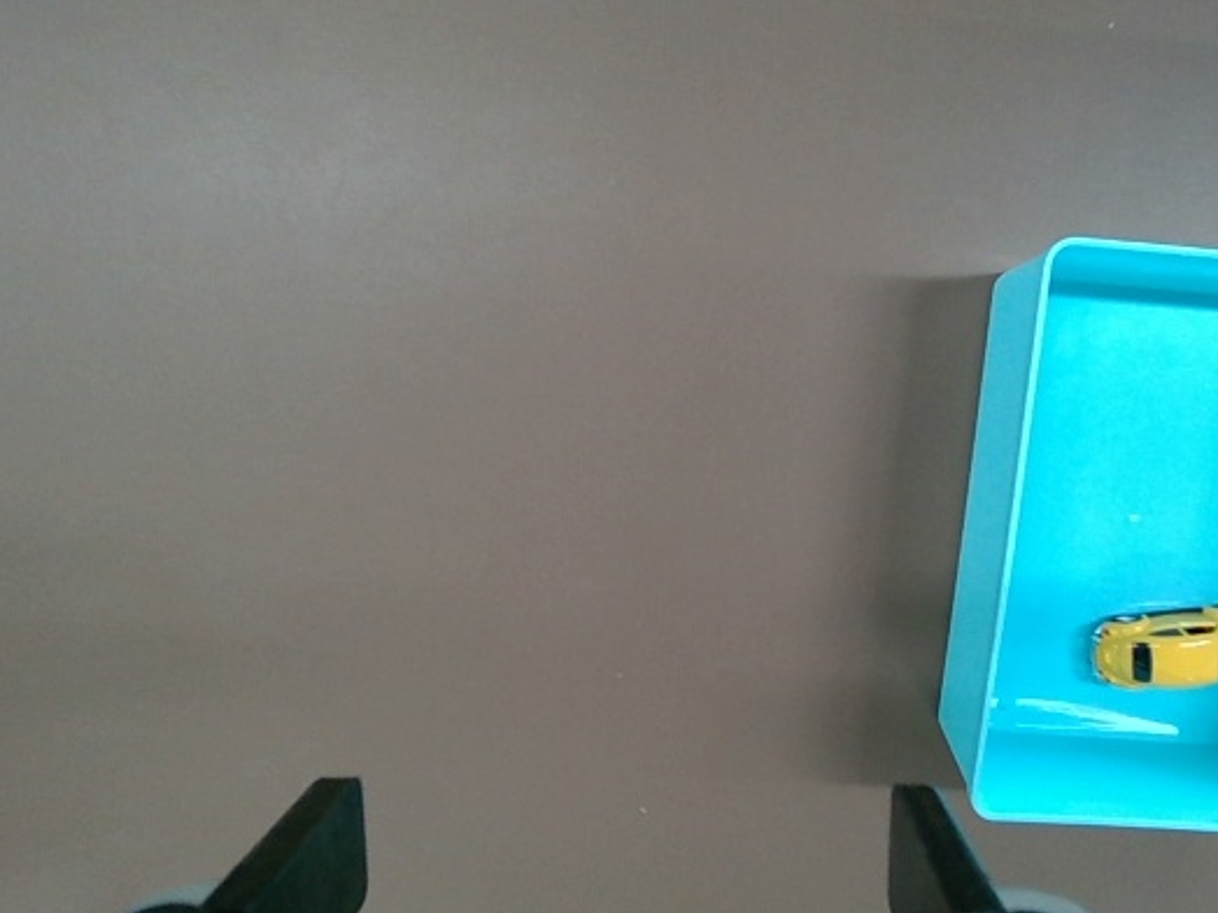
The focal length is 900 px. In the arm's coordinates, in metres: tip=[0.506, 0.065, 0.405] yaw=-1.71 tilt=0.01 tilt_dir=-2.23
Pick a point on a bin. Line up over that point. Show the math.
Bin: at (983, 548)
Going straight down, the gripper lands at: (664, 493)
Offset right in the image ≈ 0.189 m
Offset up in the image ≈ -0.028 m
Image right, in the arm's axes = (cos(yaw), sin(yaw)) = (cos(-1.71), sin(-1.71)) = (-0.139, -0.990)
Image up, in the arm's axes = (-sin(yaw), cos(yaw)) = (0.990, -0.139)
Move = offset right × image right + offset up × image up = 0.189 × (-0.139, -0.990) + (-0.028) × (0.990, -0.139) = (-0.054, -0.183) m
Goal = tip + move = (0.506, 0.065) + (-0.054, -0.183) = (0.452, -0.118) m
Length of the move = √((-0.054)² + (-0.183)²) = 0.191 m
Lined up before moving (within 0.02 m)? 0.191 ≥ 0.02, so no
